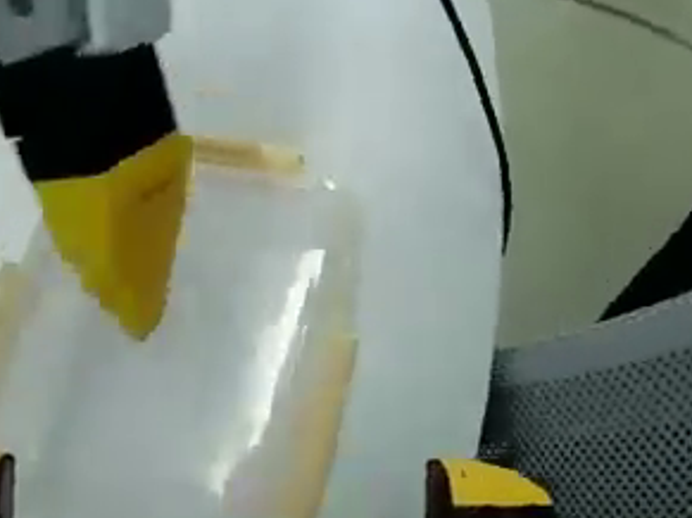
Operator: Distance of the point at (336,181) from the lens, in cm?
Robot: The camera is 24.9 cm from the point at (336,181).
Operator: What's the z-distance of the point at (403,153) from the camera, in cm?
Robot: I'd estimate 26.0 cm.
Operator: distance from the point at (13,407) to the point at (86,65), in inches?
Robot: Best guess: 7.7 in.
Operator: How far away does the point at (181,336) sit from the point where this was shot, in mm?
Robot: 210 mm or so.
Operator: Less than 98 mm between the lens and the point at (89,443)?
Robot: no
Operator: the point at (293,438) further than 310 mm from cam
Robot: no
